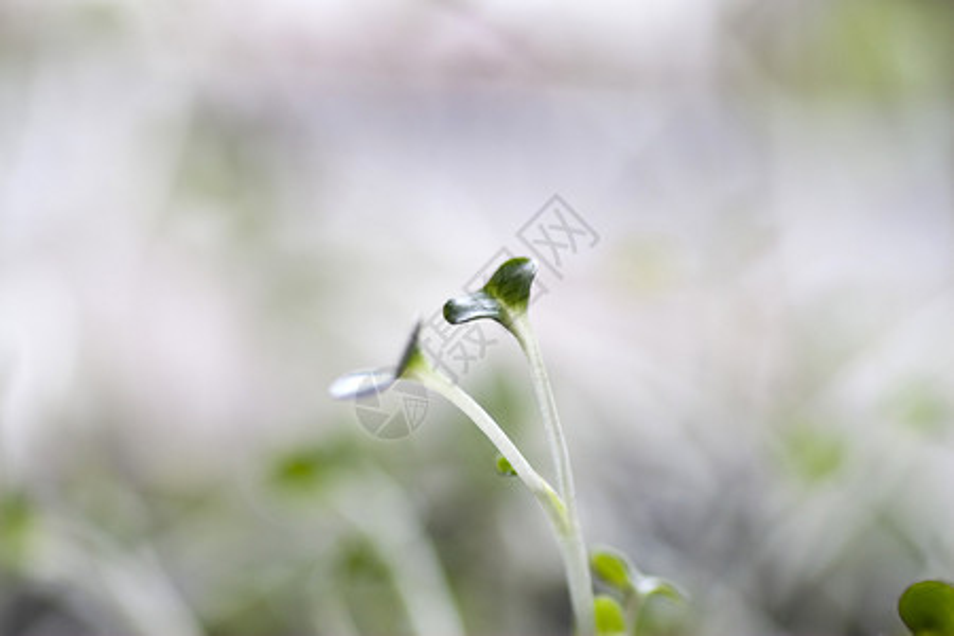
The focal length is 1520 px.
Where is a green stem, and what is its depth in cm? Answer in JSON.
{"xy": [501, 446], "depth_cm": 14.3}
